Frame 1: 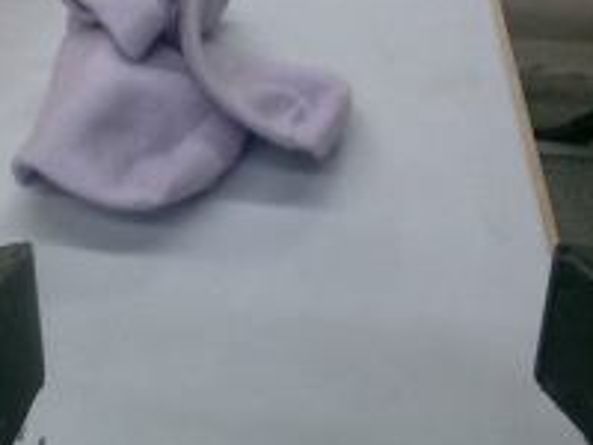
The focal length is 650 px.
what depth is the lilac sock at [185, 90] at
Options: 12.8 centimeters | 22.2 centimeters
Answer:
22.2 centimeters
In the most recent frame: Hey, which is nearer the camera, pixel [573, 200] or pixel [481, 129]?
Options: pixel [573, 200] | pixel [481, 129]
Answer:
pixel [481, 129]
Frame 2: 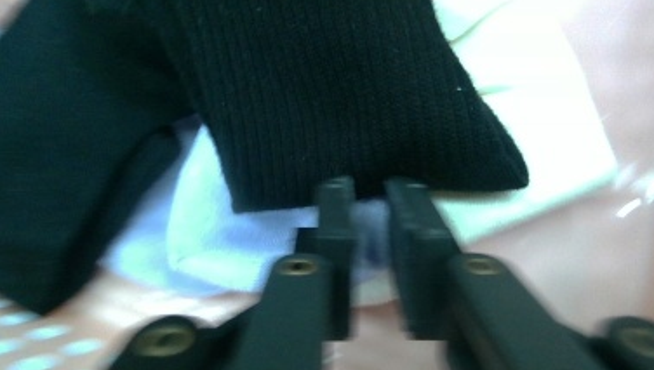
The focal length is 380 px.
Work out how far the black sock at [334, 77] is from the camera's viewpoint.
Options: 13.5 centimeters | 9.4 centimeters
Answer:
9.4 centimeters
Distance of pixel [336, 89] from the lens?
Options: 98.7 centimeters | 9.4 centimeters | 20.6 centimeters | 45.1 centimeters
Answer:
9.4 centimeters
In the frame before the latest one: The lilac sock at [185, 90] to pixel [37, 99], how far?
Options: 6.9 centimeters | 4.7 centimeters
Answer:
6.9 centimeters
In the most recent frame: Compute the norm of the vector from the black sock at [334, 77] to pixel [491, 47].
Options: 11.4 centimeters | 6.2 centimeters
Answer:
6.2 centimeters
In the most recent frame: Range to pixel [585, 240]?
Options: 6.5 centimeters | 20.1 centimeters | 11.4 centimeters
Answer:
11.4 centimeters
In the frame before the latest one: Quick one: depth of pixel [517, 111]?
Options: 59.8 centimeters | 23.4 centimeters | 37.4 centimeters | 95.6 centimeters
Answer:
23.4 centimeters
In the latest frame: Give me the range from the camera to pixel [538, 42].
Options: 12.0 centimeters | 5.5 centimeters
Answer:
12.0 centimeters
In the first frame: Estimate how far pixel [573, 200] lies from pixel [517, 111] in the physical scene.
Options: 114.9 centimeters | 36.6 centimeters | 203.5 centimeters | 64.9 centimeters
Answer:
114.9 centimeters
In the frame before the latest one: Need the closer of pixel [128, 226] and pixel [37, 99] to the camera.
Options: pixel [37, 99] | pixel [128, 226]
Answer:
pixel [128, 226]
